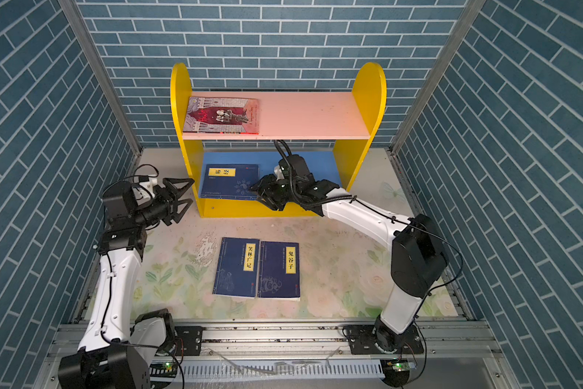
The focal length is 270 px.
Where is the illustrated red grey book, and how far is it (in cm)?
(223, 116), 74.1 cm
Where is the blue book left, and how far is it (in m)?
(237, 266), 0.872 m
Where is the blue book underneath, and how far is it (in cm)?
(279, 278), 85.6 cm
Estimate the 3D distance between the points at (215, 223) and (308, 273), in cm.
37.1
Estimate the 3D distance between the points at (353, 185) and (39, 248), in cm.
90.4
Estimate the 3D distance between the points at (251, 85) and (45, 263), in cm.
85.6
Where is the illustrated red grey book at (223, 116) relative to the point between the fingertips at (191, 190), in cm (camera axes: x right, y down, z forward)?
9.3, -20.4, -1.8
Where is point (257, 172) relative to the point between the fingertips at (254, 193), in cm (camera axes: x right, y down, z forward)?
1.2, -6.7, 8.1
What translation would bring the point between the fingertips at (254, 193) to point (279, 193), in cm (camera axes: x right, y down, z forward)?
7.1, -0.8, -10.6
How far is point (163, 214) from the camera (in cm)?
67.5
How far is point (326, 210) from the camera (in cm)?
62.5
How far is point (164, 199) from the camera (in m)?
0.655
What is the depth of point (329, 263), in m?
0.904
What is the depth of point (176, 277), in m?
0.875
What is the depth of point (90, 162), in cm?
93.6
